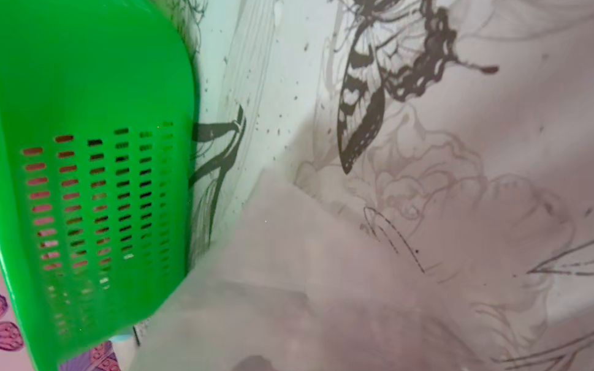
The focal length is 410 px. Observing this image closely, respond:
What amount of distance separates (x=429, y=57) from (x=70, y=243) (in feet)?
0.66

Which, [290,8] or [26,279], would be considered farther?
[26,279]

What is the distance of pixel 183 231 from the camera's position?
295 mm

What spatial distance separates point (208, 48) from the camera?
238 mm

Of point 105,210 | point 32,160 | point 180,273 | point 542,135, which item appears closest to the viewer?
point 542,135

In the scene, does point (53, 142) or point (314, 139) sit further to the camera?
point (53, 142)

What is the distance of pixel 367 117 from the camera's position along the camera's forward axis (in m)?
0.14

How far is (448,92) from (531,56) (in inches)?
0.94

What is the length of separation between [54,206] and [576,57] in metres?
0.22

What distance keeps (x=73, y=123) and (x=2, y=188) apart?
0.124ft

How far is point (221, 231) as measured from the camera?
10.25 inches

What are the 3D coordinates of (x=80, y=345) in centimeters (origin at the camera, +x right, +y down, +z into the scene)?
(-13.3, 9.6, 27.8)

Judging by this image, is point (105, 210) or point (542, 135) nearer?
point (542, 135)

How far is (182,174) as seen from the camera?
0.27 meters

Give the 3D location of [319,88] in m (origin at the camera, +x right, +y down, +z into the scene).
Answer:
(0.010, -0.033, 0.161)

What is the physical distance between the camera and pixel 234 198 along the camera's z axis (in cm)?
23.8

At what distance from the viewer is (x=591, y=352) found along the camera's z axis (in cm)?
8.2

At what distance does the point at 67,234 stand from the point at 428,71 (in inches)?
7.68

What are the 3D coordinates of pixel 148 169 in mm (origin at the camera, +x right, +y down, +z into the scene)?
(-79, -6, 252)

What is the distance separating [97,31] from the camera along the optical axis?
217 mm

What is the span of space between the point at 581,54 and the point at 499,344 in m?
0.07

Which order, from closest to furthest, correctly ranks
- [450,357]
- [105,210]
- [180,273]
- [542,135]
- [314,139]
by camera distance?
[542,135] < [450,357] < [314,139] < [105,210] < [180,273]

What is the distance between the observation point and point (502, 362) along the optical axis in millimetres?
102
